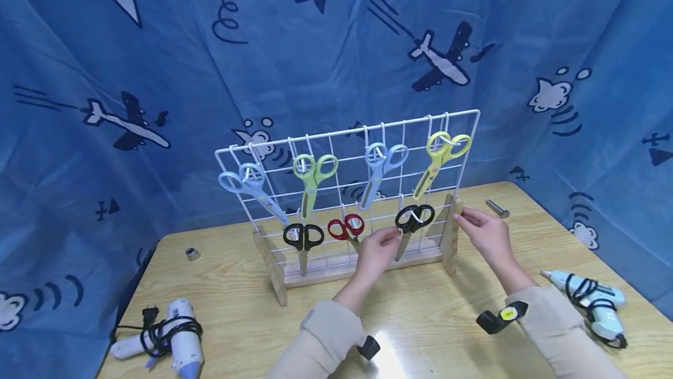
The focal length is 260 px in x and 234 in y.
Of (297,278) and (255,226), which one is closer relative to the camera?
(255,226)

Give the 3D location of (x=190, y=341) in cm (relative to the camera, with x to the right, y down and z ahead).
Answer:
(-25.5, 29.3, 46.2)

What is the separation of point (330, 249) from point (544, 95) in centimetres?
58.0

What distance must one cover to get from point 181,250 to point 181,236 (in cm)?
5.5

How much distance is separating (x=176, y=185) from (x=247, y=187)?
0.348m

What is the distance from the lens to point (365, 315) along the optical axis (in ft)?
1.673

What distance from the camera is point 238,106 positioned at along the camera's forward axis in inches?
19.79

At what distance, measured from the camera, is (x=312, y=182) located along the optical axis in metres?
0.373

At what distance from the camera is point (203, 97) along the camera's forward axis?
474mm

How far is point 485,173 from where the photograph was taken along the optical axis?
71.5 cm

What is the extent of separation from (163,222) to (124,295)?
19.5 cm

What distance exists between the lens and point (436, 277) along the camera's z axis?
54.2 cm

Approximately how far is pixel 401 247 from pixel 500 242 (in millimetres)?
177

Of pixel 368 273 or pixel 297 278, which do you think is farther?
pixel 297 278

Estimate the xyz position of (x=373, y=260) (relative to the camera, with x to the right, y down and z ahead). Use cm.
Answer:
(5.9, 12.5, 42.2)

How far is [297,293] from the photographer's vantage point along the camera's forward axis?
55.7 cm

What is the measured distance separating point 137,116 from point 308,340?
20.78 inches

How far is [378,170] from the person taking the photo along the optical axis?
1.231ft

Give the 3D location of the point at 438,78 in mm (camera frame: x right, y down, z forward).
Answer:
(204, -248, 532)

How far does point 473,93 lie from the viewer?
21.76 inches
